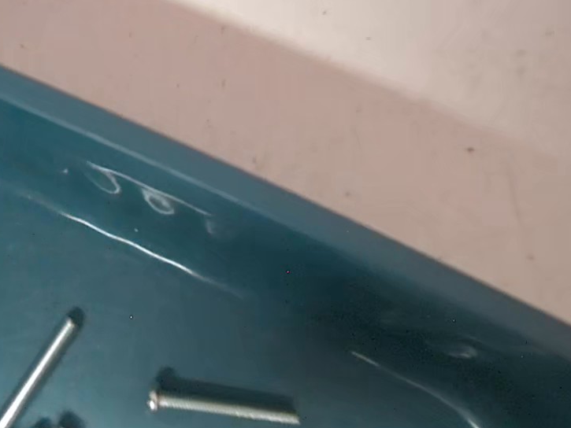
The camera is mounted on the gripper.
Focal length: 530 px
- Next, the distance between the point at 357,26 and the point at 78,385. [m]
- The distance is about 0.132 metres.
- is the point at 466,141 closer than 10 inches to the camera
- yes
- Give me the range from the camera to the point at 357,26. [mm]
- Around 174 millimetres.
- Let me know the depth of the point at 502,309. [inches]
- It's 3.9 inches away.
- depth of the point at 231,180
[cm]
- 9.5 centimetres from the camera.
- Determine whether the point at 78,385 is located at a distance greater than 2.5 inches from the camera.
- yes
